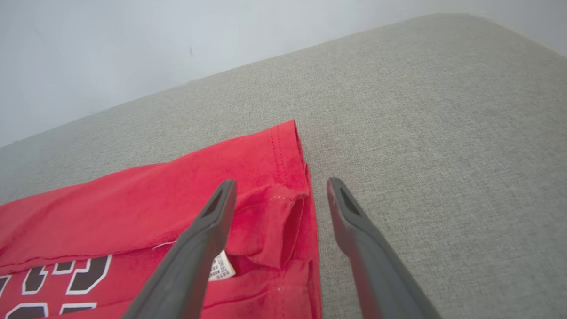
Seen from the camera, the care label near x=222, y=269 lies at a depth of 13 centimeters.
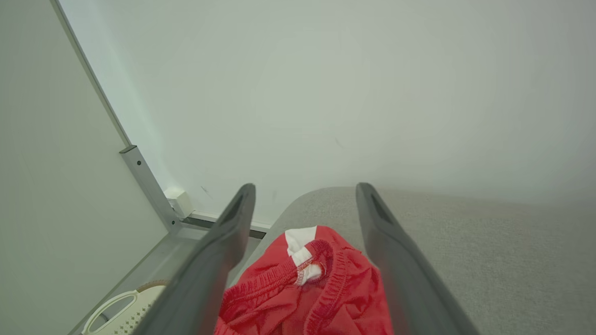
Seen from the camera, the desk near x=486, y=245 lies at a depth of 26 centimeters.
